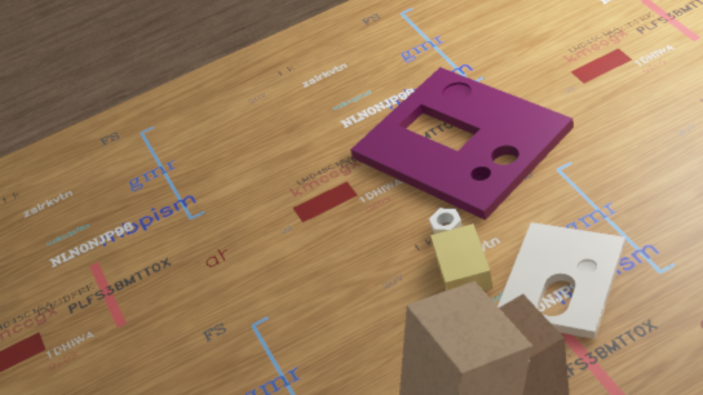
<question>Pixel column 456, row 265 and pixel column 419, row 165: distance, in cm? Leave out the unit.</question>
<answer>14.7</answer>
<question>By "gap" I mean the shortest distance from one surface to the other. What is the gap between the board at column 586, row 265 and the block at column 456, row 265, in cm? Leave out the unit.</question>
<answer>1.3</answer>
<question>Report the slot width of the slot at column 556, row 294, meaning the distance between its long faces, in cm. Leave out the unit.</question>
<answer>2.6</answer>
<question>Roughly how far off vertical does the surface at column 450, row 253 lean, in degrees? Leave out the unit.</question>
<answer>90</answer>
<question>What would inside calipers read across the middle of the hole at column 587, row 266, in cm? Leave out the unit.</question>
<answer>1.7</answer>
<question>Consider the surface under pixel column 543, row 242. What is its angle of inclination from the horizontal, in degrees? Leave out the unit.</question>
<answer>0</answer>
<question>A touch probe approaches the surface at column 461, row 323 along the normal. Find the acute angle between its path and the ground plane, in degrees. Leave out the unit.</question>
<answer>75</answer>
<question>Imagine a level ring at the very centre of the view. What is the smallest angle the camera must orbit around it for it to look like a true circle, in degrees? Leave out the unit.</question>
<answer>47</answer>
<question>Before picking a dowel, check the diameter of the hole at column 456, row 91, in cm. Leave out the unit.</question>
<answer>3.0</answer>
